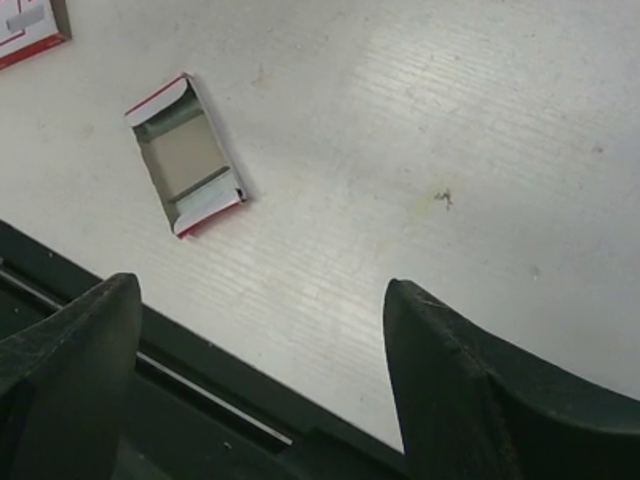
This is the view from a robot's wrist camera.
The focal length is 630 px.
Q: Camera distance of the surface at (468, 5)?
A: 26.1 cm
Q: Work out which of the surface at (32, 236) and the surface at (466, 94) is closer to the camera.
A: The surface at (466, 94)
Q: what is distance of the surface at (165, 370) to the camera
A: 31.3 cm
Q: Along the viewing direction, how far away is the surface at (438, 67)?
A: 26.5 cm
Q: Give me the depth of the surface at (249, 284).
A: 29.5 cm
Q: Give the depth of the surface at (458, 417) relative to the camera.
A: 9.4 cm
